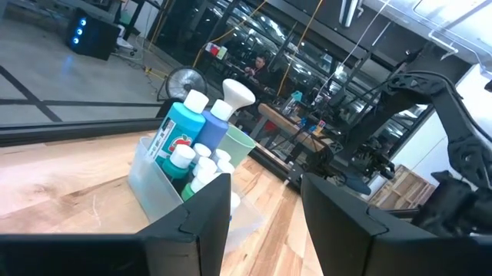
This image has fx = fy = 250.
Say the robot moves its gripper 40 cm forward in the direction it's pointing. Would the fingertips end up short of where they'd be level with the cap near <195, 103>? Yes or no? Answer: no
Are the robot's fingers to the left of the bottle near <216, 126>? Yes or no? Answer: no
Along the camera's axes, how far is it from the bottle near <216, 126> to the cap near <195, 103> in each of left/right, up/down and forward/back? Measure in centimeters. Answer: left: 2.4, up: 3.0, back: 3.1
